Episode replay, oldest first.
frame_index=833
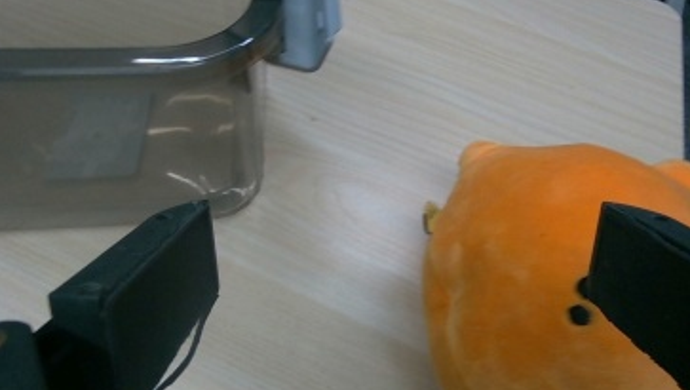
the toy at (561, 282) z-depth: 12 centimetres
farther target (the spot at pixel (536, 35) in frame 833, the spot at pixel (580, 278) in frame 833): The spot at pixel (536, 35) in frame 833
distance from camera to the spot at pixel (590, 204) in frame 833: 13 centimetres
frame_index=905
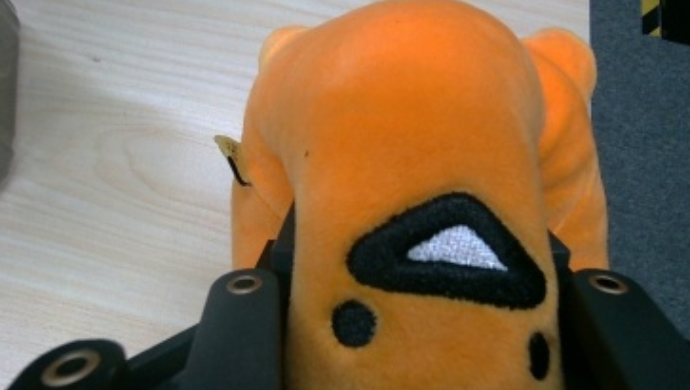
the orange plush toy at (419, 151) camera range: 7 centimetres
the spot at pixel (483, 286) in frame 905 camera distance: 6 centimetres
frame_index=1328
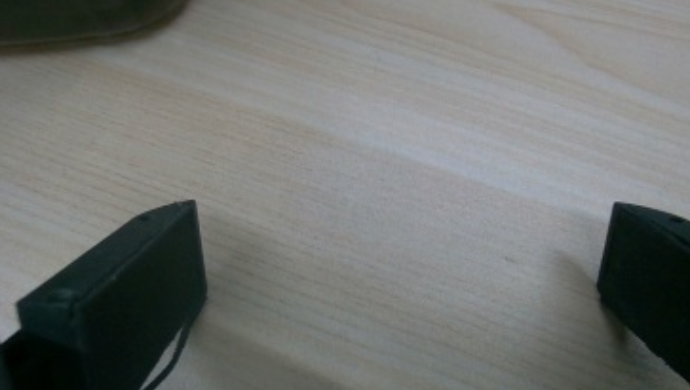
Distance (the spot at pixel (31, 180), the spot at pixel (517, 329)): 13 centimetres
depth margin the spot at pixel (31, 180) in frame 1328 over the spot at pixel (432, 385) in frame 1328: 3 centimetres
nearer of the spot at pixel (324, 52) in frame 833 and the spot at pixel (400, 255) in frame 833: The spot at pixel (324, 52) in frame 833
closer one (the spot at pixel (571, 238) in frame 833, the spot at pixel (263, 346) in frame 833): The spot at pixel (571, 238) in frame 833
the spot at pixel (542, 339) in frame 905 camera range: 6 centimetres
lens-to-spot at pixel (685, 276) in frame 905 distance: 84 centimetres
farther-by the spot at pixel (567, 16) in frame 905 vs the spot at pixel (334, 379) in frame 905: 17 centimetres
